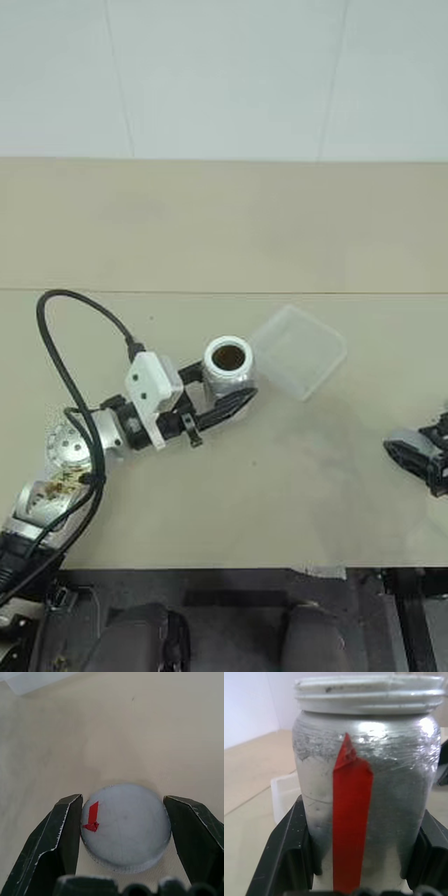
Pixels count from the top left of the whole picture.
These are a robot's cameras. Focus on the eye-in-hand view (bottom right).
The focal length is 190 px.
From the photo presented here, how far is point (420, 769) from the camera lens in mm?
55

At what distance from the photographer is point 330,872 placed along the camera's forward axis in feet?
0.222

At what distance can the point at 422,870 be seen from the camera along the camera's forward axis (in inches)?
2.50

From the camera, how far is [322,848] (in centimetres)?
6.4

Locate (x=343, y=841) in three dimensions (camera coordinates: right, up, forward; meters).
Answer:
(0.002, -0.018, 0.057)

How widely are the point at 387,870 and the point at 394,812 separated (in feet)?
0.080

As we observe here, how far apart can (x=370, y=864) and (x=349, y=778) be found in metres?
0.031

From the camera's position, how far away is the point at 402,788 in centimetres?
5.4

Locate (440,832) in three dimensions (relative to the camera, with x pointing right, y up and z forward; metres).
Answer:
(0.036, -0.017, 0.064)

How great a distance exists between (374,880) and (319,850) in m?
0.022

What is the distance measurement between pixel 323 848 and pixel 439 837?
40 mm

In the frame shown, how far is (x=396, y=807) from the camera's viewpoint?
0.054 meters

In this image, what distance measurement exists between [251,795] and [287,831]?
270mm

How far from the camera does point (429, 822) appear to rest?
6.9 centimetres

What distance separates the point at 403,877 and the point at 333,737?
0.059m

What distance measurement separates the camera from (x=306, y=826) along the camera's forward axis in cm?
6.6

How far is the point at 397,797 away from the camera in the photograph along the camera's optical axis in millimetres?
54

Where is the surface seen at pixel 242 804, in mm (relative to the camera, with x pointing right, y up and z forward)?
(-146, -32, 284)
